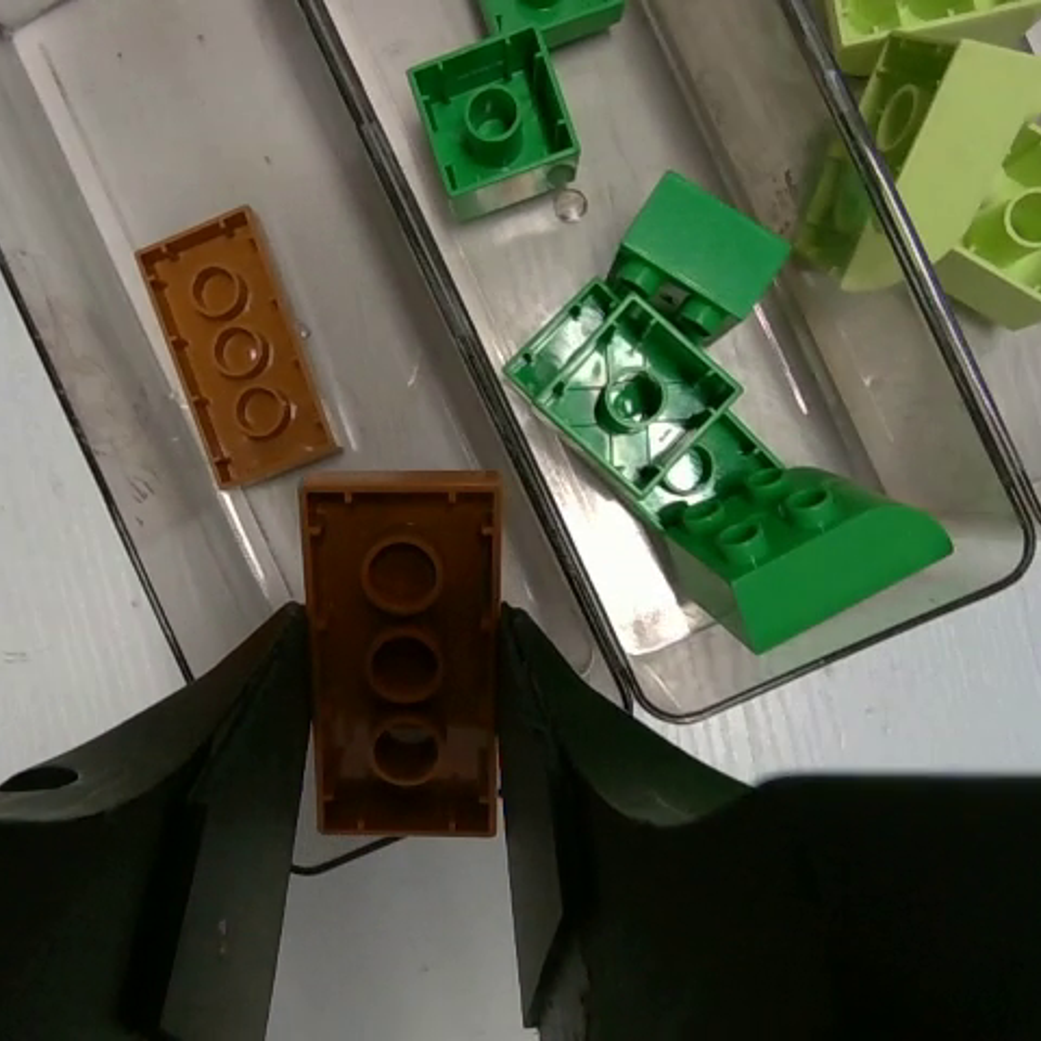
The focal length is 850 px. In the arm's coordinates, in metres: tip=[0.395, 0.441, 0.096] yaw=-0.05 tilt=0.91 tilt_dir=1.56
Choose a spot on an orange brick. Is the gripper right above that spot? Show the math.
Orange brick: at (400, 630)
Where the gripper would land: (407, 627)
Gap right in the picture ≈ 0.000 m
Gap up in the picture ≈ 0.000 m
Picture right, in the arm's axes = (cos(yaw), sin(yaw)) = (cos(-0.05), sin(-0.05)) = (0.999, -0.050)
Picture up, in the arm's axes = (-sin(yaw), cos(yaw)) = (0.050, 0.999)
Move = gap right × picture right + gap up × picture up = 0.000 × (0.999, -0.050) + 0.000 × (0.050, 0.999) = (0.000, 0.000) m
Target = tip + move = (0.395, 0.441) + (0.000, 0.000) = (0.395, 0.441) m
Distance to move = √(0.000² + 0.000²) = 0.000 m
Lined up (within 0.02 m)? 0.000 < 0.02, so yes
